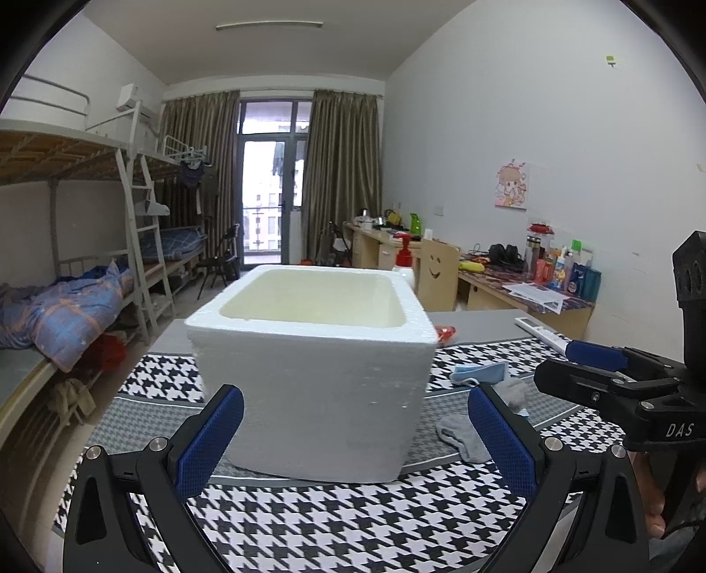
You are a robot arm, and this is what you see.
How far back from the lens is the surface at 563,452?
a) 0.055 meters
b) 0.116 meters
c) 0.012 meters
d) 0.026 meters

a) 0.055 meters

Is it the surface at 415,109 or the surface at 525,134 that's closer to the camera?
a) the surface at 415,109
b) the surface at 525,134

b) the surface at 525,134

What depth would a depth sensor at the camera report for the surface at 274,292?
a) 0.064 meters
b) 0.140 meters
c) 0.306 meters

c) 0.306 meters

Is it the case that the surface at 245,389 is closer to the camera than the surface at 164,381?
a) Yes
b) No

a) Yes

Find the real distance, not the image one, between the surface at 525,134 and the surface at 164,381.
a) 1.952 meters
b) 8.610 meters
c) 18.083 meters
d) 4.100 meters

a) 1.952 meters

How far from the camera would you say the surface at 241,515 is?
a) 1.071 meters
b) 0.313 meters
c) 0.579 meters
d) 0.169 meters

d) 0.169 meters

